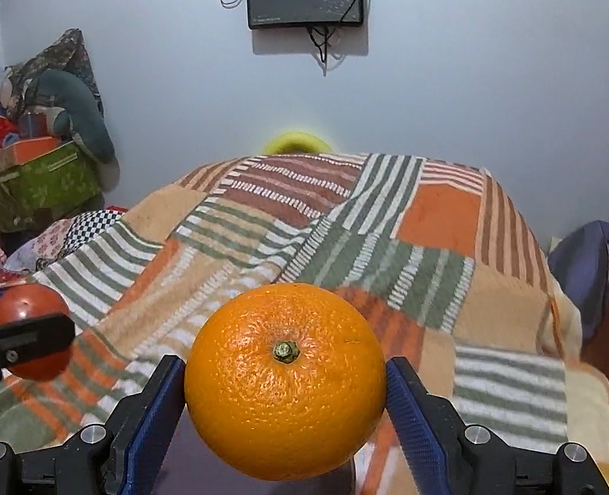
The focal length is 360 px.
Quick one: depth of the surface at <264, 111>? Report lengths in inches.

around 50.9 inches

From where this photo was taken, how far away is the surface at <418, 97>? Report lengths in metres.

around 1.157 metres

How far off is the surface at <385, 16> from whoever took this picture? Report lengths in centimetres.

around 103.4 centimetres

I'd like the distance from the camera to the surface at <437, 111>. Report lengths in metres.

around 1.166 metres

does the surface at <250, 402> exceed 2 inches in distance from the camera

yes

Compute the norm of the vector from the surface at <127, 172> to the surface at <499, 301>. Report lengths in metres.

around 1.615 metres

